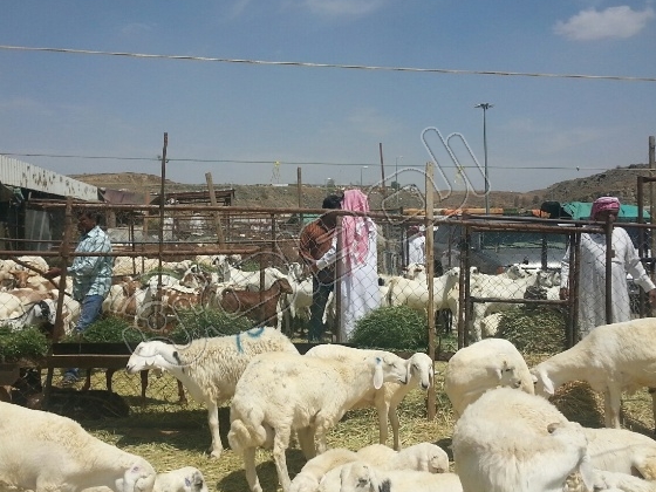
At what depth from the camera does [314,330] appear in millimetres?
10658

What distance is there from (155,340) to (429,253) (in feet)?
10.3

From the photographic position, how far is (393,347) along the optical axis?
27.2 feet

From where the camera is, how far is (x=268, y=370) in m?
6.17

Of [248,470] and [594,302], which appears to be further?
[594,302]

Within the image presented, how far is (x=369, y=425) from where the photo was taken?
302 inches

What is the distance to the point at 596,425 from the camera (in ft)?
25.3

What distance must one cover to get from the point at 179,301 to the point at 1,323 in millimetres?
2243

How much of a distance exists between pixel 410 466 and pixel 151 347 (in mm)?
3011

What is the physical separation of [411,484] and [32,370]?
5.02 m

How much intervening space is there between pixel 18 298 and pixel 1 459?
20.5ft

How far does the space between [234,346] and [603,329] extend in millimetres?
3632

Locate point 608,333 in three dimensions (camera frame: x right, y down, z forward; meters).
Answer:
(2.68, 0.83, 7.02)

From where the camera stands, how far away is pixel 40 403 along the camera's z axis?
7.78 meters

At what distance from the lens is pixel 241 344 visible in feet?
24.1

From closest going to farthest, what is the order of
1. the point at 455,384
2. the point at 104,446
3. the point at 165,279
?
the point at 104,446 → the point at 455,384 → the point at 165,279

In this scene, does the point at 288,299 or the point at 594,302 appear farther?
the point at 288,299

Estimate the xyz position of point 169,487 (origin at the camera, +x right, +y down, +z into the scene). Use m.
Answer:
(-1.15, 1.74, 5.22)

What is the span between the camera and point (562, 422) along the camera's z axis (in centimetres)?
436

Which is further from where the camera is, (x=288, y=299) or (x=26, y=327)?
(x=288, y=299)

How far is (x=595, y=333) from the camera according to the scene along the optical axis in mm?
7122

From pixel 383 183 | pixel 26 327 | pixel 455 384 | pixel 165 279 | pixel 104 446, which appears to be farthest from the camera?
pixel 165 279

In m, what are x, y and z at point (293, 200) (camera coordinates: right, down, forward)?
(-2.20, -2.85, 45.83)
